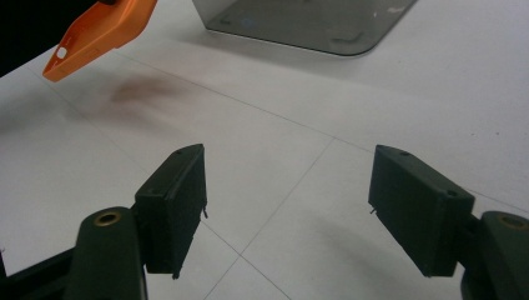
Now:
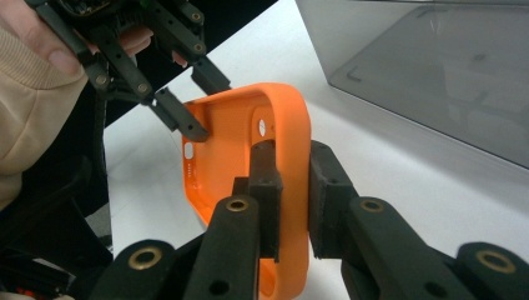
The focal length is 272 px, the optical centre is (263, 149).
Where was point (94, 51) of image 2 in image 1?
out of view
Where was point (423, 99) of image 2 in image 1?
[265, 16]
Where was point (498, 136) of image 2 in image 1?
[308, 33]
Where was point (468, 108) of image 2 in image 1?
[288, 13]
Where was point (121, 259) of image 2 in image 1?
on the gripper
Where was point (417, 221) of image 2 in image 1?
[263, 95]
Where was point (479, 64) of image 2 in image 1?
out of view
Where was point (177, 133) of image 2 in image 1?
[61, 86]
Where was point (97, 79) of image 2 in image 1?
out of view
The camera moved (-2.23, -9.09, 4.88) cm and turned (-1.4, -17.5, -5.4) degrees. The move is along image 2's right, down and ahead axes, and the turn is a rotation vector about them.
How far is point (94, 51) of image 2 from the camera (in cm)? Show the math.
In image 1: out of view, so can't triangulate
Depth by eye ≈ 15.8 cm
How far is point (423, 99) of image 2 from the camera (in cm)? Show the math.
In image 1: (265, 16)
Lens distortion: small
With the camera's turn undone = (265, 16) rotated by (1.4, 17.5, 5.4) degrees = (366, 4)
Disparity in y = 4 - 99 = -95 px
Pixels from centre = 4 - 149 = -145 px
Depth = (focal length * move down - pixels from centre * move ahead) / disparity = (272 * (-9.09) - (-145) * 4.88) / (-95) = (-2472.48 - (-707.6)) / (-95) = -1764.88 / (-95) = 18.6 cm
